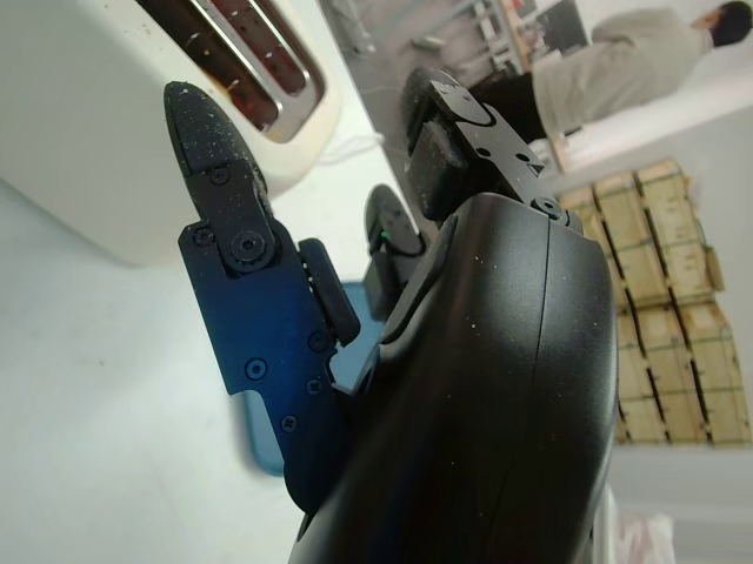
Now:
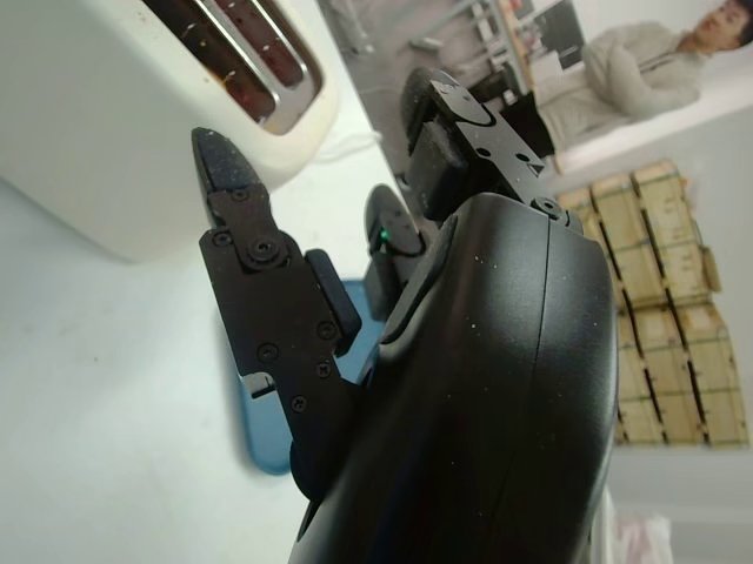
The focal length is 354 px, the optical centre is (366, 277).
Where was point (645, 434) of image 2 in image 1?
[648, 433]
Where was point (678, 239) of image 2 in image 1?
[681, 238]
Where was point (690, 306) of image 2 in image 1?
[693, 305]
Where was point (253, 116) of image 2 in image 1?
[256, 125]
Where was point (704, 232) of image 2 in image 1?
[705, 231]
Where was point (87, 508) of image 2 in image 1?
[94, 509]
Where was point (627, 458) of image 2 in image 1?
[630, 457]
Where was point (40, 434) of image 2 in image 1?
[47, 436]
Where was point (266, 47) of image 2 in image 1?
[269, 54]
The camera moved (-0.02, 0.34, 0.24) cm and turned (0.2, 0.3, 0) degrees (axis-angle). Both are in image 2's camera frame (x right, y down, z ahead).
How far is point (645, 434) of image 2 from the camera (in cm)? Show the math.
Match in image 1: (648, 433)
Lens distortion: small
Corrected for the turn = (648, 433) rotated by (-0.2, -0.3, 0) degrees = (645, 434)
Shift in x = 645 − 645 = 0 px, too small to triangulate
Estimated depth ≈ 255.8 cm
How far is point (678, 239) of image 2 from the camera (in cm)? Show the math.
Match in image 1: (681, 238)
Lens distortion: small
Corrected for the turn = (681, 238) rotated by (-0.2, -0.3, 0) degrees = (678, 239)
Shift in x = 678 − 678 = 0 px, too small to triangulate
Estimated depth ≈ 231.5 cm
